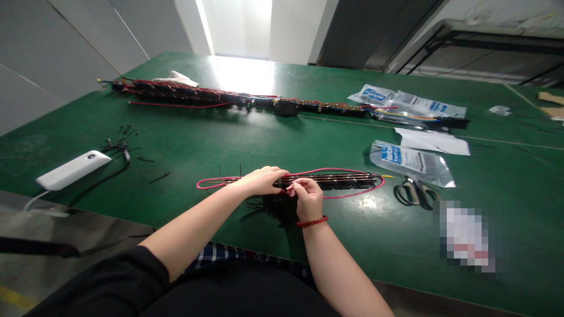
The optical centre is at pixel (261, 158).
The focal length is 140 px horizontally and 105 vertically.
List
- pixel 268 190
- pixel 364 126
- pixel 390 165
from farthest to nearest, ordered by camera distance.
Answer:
pixel 364 126 > pixel 390 165 > pixel 268 190

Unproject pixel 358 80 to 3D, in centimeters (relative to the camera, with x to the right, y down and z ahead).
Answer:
(52.9, -56.8, 77.2)

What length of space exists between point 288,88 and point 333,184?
2.180 ft

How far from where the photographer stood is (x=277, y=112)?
59.3cm

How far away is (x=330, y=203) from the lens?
0.373 m

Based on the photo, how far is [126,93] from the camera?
679 mm

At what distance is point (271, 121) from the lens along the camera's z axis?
1.882ft

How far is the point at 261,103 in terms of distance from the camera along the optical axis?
2.116ft

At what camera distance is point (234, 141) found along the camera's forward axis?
0.506 m

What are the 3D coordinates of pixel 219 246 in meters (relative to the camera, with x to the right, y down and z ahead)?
(-0.113, 0.320, 0.384)

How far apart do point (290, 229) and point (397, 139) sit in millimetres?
563

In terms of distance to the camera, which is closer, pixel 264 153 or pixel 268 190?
pixel 268 190

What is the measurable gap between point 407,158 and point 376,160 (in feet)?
0.268

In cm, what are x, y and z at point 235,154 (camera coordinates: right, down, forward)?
(-8.7, -1.5, 47.2)

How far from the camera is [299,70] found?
823mm

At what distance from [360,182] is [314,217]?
19.9 centimetres

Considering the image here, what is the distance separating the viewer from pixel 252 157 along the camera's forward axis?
1.518 ft

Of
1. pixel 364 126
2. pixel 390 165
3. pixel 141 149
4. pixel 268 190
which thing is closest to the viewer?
pixel 268 190

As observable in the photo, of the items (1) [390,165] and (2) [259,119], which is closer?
(1) [390,165]

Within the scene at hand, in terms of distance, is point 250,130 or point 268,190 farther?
point 250,130

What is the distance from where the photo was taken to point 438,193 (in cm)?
39.8

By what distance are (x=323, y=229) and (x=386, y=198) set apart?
24.3cm

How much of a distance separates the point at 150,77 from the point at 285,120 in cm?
82.4
